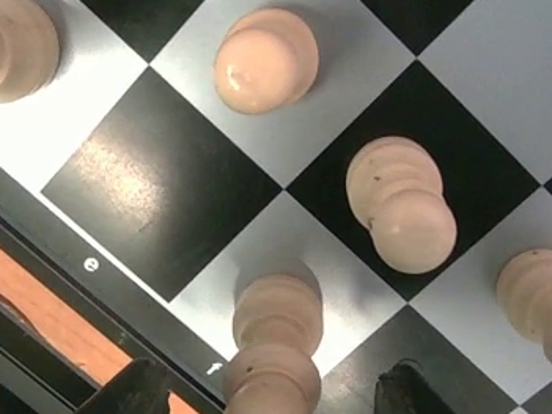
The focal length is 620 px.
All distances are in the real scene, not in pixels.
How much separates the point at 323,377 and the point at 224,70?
0.227 feet

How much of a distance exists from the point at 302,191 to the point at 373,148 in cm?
1.5

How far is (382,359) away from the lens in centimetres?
12.0

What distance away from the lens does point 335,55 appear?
0.10 meters

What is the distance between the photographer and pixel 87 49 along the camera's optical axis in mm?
103

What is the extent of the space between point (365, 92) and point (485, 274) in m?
0.04

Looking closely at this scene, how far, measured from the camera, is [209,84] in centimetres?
10.4

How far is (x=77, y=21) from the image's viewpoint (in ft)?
0.33

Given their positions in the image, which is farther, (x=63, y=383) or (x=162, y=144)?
(x=63, y=383)

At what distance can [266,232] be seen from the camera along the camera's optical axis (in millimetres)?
112

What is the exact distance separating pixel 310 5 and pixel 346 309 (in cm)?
5.5

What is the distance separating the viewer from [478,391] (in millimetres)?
121

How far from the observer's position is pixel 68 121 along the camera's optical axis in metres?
0.11

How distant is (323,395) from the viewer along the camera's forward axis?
0.12m

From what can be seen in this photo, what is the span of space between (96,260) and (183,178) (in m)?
0.02

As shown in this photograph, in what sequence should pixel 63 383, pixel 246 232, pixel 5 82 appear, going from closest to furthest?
1. pixel 5 82
2. pixel 246 232
3. pixel 63 383

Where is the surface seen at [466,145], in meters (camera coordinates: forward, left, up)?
(0.105, -0.032, 0.011)

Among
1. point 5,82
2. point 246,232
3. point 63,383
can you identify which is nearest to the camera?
point 5,82

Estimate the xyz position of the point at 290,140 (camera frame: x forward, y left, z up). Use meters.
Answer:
(0.106, -0.002, 0.011)

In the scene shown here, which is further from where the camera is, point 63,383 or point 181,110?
point 63,383

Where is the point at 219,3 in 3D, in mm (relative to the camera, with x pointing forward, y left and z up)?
(100, 9, 33)

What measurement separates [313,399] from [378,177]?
35 mm
